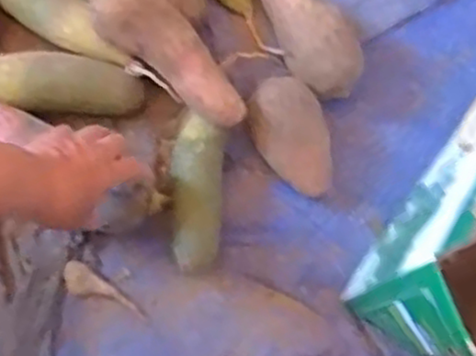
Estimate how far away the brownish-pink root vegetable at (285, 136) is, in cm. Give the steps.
Endpoints: (271, 76), (312, 197)
Real size ≈ 12.8 cm
Size in pixels = √((312 − 271)² + (197 − 76)²) = 128 px
Focal length ≈ 730 px
Distance from the camera = focal length × real size / size in pixels = 730 × 12.8 / 128 = 73.0 cm
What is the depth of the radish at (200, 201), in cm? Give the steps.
Endpoints: (199, 115), (192, 273)
Real size ≈ 15.9 cm
Size in pixels = √((199 − 192)² + (273 − 115)²) = 158 px
Distance from the camera = focal length × real size / size in pixels = 730 × 15.9 / 158 = 73.5 cm
